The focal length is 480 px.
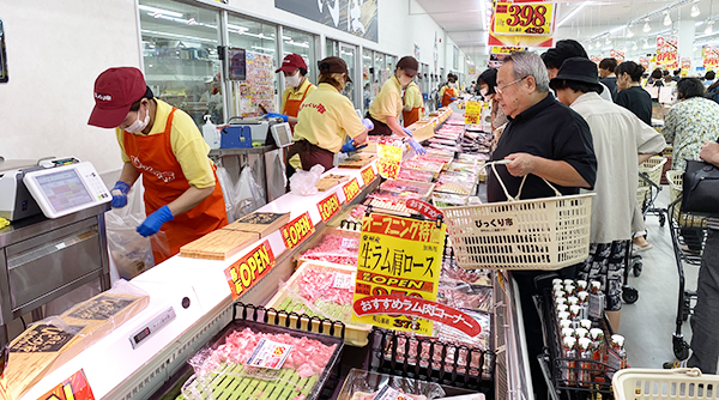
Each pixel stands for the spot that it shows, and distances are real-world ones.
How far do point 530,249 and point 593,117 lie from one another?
4.77 feet

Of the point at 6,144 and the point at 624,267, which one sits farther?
the point at 624,267

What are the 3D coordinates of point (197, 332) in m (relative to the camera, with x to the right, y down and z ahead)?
(-0.58, 0.47, 1.72)

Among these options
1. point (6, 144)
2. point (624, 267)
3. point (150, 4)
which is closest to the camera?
point (6, 144)

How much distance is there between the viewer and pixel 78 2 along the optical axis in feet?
13.3

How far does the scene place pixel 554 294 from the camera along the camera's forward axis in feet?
6.12

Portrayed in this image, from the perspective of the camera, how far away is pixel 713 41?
3375 cm

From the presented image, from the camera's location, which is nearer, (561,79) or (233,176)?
(561,79)

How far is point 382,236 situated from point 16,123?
3.34 m

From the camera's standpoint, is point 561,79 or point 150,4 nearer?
point 561,79

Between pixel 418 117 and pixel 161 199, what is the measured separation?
6.44 metres

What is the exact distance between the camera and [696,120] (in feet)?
19.9

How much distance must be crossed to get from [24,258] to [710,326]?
3.61 metres

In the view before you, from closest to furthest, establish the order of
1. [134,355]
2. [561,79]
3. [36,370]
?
1. [36,370]
2. [134,355]
3. [561,79]

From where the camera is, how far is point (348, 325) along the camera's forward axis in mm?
1928

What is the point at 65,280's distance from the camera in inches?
100

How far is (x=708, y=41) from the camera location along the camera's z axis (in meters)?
34.2

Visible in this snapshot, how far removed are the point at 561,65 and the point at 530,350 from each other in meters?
1.97

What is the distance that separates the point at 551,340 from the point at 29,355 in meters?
1.54

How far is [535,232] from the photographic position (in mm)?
1676

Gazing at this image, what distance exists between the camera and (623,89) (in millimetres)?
6598

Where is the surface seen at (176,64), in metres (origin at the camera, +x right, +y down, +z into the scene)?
(-2.14, -1.59, 5.68)

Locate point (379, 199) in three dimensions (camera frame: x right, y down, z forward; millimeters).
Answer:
(158, -5, 3871)
